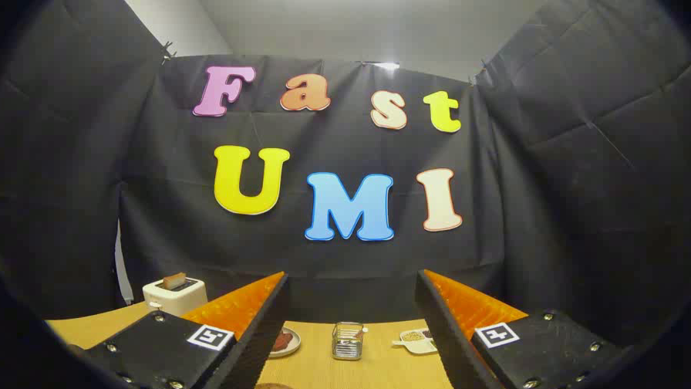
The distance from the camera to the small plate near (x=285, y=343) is 535 mm.
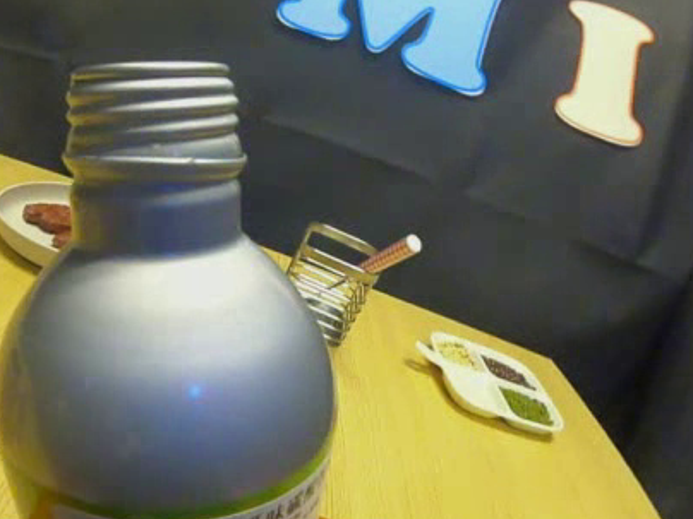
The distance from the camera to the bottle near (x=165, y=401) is 71 mm.
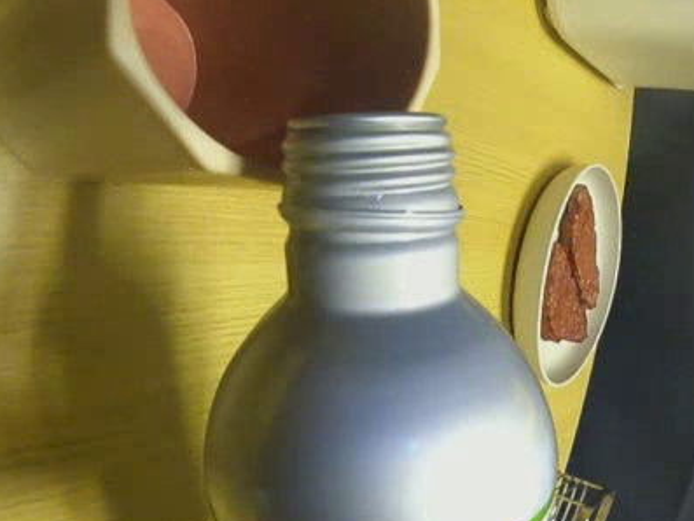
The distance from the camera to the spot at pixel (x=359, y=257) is 83 mm.
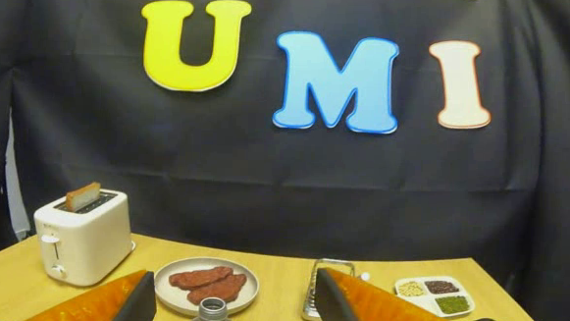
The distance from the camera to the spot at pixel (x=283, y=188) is 790 mm.
